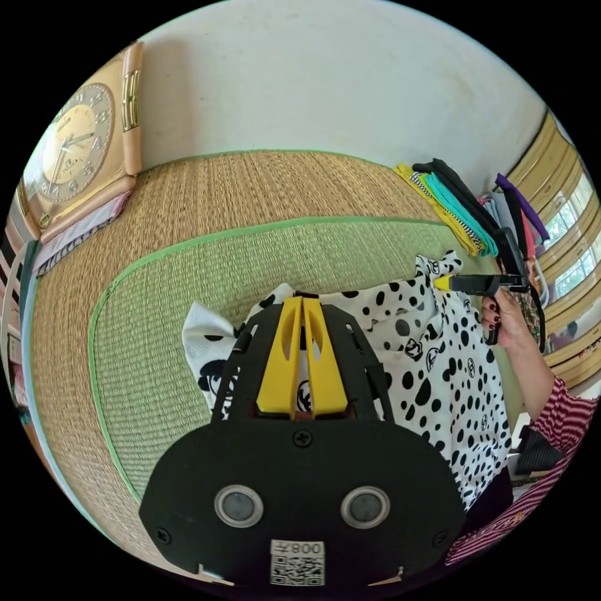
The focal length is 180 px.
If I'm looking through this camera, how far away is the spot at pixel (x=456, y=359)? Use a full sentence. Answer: The camera is separated from the spot at pixel (x=456, y=359) by 23.2 centimeters.
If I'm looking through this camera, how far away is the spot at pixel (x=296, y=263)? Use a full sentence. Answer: The camera is separated from the spot at pixel (x=296, y=263) by 22.3 centimeters.
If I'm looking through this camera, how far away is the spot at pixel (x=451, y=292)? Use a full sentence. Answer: The camera is separated from the spot at pixel (x=451, y=292) by 27.7 centimeters.
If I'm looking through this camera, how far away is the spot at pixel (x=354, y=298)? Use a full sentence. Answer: The camera is separated from the spot at pixel (x=354, y=298) by 20.3 centimeters.
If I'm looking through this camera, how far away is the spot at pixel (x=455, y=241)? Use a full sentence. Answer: The camera is separated from the spot at pixel (x=455, y=241) by 39.6 centimeters.
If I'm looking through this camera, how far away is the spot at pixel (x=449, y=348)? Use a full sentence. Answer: The camera is separated from the spot at pixel (x=449, y=348) by 23.3 centimeters.
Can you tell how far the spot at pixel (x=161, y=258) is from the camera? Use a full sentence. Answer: From where the picture was taken, the spot at pixel (x=161, y=258) is about 18.3 centimeters away.
